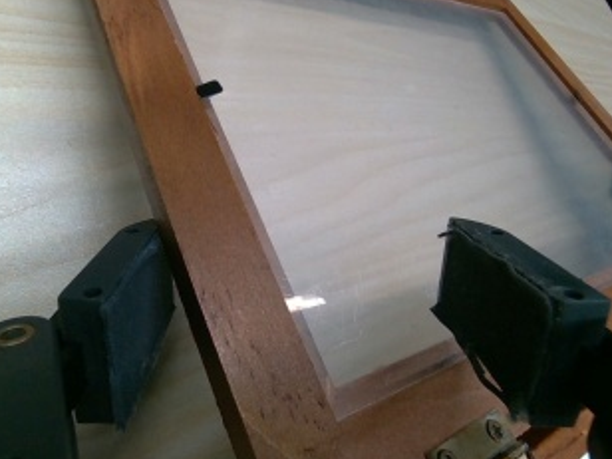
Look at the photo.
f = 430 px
Input: At what distance from the camera does the spot at (493,116) appear? In mm, please. Just the number.
Output: 248
Input: At what distance from the camera does the spot at (422,446) appear? In mm, please. Just the number.
Output: 76
Input: At what distance from the camera does the spot at (273,120) appear? In mm, please. Just the number.
Output: 157
